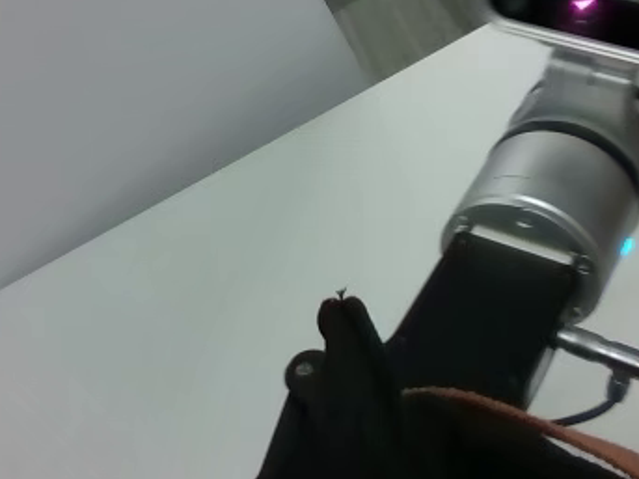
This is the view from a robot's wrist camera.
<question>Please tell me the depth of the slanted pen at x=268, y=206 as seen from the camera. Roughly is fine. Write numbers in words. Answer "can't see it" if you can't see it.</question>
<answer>can't see it</answer>
<question>Pixel x=259, y=362 is how far from the camera? Roughly is fine. Write numbers in words.</question>
<answer>sixty-six centimetres</answer>
<question>Please tell me the depth of pixel x=97, y=235 as seen from the camera. Roughly is fine. Write numbers in words.</question>
<answer>ninety-one centimetres</answer>
